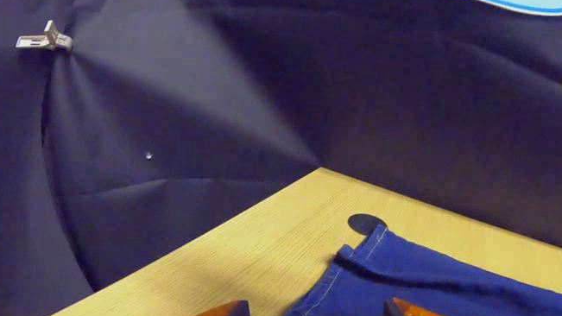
How far is point (527, 97) to the cuffs seen at (367, 247)? Answer in a sentence.
=> The direct distance between point (527, 97) and the cuffs seen at (367, 247) works out to 0.289 m.
Quick one: depth of point (349, 161)? Answer in a sentence.
=> Point (349, 161) is at a depth of 0.443 m.
Give me the depth of the cuffs seen at (367, 247). Answer in a sentence.
=> From the lens, the cuffs seen at (367, 247) is about 0.277 m away.
From the camera, how far is point (255, 312)? Answer in a sentence.
=> Point (255, 312) sits 0.198 m from the camera.
